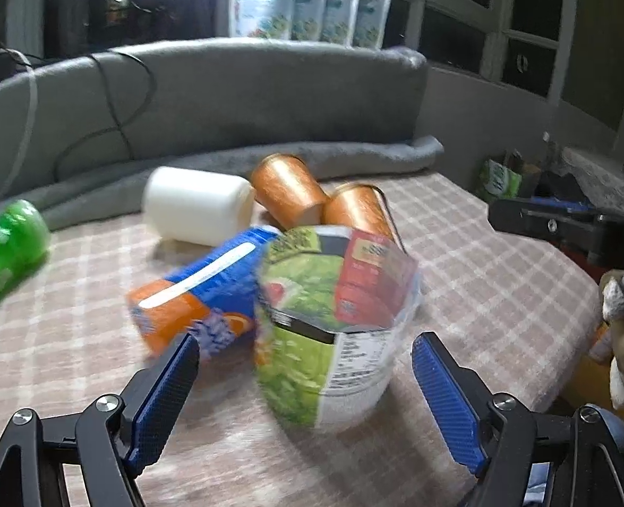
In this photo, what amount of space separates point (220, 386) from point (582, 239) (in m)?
0.221

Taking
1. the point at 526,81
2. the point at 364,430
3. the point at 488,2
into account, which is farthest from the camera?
the point at 526,81

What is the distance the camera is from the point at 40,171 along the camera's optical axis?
0.298m

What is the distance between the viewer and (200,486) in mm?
140

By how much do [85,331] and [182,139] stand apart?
27.0cm

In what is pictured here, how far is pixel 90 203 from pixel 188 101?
0.572 ft

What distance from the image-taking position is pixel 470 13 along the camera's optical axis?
1.265m

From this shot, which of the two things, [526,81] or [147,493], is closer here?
[147,493]

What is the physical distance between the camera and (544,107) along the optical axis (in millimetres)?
748

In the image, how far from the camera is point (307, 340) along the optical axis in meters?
0.132

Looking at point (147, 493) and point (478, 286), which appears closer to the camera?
point (147, 493)

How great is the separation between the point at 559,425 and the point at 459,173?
29.40 inches

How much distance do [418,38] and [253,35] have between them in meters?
1.192

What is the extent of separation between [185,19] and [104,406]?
1.642 ft

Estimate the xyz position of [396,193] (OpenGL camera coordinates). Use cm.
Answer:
(12.4, 8.7, -46.1)

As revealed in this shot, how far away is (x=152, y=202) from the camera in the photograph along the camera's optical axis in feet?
0.913

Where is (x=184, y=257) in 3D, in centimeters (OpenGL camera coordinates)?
(-12.5, -0.4, -30.3)

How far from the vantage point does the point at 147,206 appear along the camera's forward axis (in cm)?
27.9

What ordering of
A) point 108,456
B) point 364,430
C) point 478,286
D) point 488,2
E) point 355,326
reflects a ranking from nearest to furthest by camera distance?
point 108,456, point 355,326, point 364,430, point 478,286, point 488,2

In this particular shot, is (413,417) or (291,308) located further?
(413,417)

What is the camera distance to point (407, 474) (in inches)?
6.17

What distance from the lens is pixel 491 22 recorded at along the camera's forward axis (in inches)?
53.21

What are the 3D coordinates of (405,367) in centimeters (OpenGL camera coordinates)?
(6.9, -8.3, -22.3)
